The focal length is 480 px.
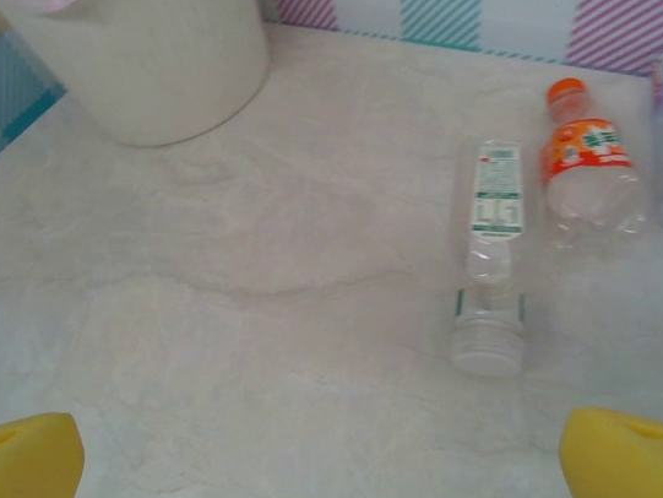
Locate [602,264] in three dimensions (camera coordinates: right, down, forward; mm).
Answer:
(189, 11, 343)

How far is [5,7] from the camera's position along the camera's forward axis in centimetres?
38.8

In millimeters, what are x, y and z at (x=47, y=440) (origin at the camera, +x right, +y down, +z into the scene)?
(-49, 33, 81)

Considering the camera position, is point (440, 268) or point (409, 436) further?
point (440, 268)

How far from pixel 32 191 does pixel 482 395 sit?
0.50 metres

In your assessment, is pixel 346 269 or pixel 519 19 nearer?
pixel 346 269

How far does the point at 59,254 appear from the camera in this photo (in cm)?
45.0

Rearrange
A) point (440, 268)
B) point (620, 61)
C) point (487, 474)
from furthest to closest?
1. point (620, 61)
2. point (440, 268)
3. point (487, 474)

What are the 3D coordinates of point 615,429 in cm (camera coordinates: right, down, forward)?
(4.6, 2.9, 7.9)

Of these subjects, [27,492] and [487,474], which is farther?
[487,474]

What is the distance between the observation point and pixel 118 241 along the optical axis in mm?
446

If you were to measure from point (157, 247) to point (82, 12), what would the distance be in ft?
0.65

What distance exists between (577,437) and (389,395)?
9.36 inches

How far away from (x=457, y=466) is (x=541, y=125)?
0.29m

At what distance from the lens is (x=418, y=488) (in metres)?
0.28

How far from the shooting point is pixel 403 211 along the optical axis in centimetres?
40.1

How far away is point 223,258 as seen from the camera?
0.41 meters

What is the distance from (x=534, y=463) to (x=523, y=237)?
0.436 ft

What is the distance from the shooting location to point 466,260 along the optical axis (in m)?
0.36

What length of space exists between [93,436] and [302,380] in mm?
159

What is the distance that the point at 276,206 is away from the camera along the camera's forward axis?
43.2 cm

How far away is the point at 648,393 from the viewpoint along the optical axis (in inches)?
11.46

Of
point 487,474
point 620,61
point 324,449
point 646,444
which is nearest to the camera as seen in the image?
point 646,444
